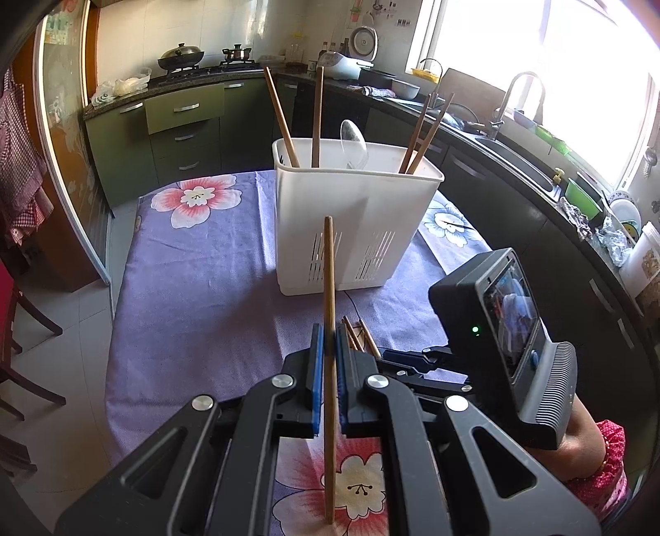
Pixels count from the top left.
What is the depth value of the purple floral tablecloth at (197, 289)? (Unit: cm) 27.0
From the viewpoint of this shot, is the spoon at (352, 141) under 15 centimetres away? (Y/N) N.
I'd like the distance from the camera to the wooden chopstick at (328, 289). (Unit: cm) 13.6
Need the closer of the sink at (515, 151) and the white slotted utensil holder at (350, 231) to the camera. white slotted utensil holder
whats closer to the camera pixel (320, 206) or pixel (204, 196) pixel (320, 206)
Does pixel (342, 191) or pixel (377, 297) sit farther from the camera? pixel (377, 297)
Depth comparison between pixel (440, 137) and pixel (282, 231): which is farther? pixel (440, 137)
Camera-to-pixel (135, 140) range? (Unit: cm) 104.2
